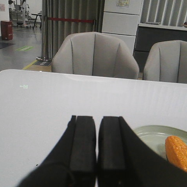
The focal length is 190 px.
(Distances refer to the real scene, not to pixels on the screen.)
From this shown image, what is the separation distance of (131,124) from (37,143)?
0.814 feet

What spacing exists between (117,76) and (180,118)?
59.9 centimetres

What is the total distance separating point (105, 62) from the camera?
1158 millimetres

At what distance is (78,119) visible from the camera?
0.345 ft

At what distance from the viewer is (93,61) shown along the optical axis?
1182 mm

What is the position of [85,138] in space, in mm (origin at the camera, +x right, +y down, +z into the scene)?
(-4, 21, 90)

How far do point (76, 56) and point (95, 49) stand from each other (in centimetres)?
13.3

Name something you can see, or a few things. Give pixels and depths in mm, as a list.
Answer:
- plate (149,136): 456 mm

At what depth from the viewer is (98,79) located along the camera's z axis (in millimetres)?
865

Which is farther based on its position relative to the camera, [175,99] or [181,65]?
[181,65]

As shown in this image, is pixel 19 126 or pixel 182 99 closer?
pixel 19 126

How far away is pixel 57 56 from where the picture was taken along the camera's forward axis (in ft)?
3.50

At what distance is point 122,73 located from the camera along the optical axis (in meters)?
1.11

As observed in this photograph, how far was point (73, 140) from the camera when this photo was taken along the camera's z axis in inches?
3.47

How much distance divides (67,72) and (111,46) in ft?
1.02

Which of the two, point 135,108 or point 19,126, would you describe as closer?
point 19,126

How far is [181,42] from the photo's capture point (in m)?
1.21

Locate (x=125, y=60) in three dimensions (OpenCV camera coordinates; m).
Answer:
(0.187, -0.194, 1.102)
